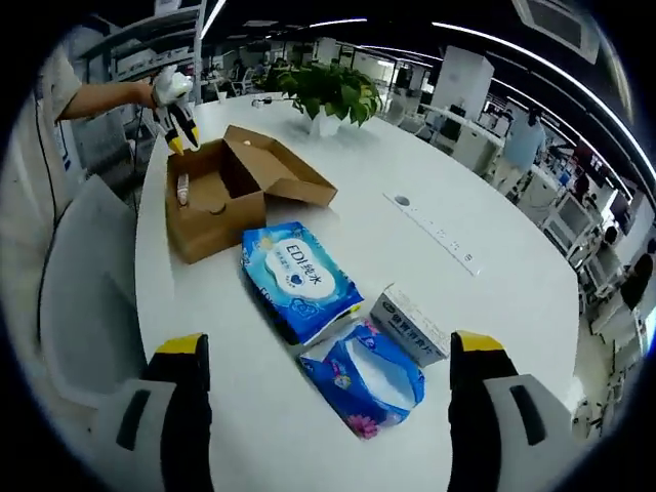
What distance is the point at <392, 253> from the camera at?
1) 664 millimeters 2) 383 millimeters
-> 2
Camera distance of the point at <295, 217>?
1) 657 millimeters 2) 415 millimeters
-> 2
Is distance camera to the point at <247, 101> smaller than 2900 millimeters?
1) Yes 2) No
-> 1
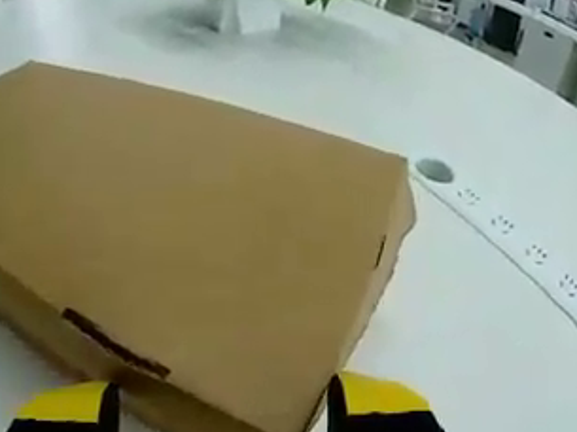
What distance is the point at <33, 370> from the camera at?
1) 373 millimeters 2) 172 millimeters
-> 2
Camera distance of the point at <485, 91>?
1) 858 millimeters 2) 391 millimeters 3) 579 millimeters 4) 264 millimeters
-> 3
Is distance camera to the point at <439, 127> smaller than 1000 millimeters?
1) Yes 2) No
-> 1
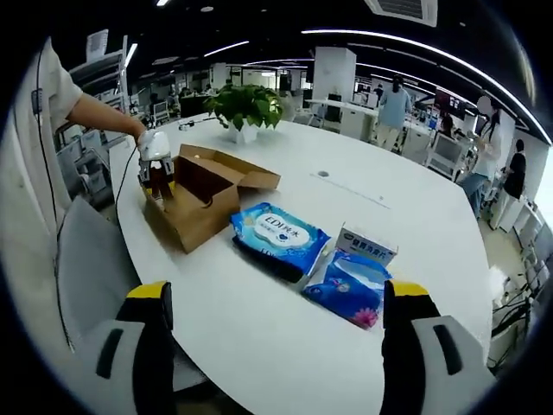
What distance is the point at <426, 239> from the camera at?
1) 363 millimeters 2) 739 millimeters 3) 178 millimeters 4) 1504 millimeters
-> 1
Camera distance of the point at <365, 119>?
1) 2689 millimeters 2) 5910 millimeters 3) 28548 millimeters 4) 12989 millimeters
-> 1
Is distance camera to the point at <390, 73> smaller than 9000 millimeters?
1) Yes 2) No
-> 1
